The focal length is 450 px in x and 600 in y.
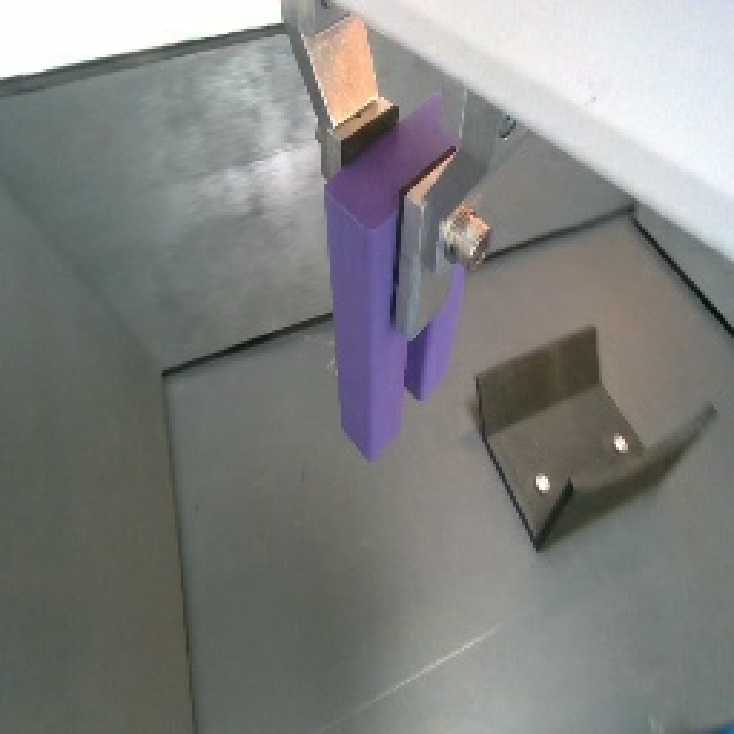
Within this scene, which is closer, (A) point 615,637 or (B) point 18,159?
(A) point 615,637

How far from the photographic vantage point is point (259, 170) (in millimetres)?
412

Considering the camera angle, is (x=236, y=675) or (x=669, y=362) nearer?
(x=236, y=675)

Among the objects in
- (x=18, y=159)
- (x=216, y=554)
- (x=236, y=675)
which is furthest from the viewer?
(x=18, y=159)

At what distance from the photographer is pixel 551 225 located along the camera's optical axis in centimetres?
49.5

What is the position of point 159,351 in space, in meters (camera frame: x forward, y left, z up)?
(0.401, 0.179, 0.013)

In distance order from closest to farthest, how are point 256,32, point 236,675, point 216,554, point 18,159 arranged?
point 236,675, point 216,554, point 18,159, point 256,32

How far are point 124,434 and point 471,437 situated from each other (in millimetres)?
275

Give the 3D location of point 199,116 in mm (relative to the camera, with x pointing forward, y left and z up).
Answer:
(396, 141, 169)

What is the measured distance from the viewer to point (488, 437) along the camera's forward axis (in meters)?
0.370

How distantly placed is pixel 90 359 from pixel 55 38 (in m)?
0.237

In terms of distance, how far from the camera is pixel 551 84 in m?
0.066

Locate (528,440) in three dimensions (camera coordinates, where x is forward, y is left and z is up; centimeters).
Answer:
(36.9, -14.0, -4.3)

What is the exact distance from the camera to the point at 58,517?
269 mm

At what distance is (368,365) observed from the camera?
0.160m

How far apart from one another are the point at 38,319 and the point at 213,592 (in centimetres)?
19.7

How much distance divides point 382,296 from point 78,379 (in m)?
0.286

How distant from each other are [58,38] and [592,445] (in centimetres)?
53.9

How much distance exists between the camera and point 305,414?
39.0cm

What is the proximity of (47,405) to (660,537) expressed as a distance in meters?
0.446

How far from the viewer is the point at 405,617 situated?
0.309 meters

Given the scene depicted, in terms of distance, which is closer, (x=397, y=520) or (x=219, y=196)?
(x=397, y=520)

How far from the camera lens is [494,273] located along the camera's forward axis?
474 mm
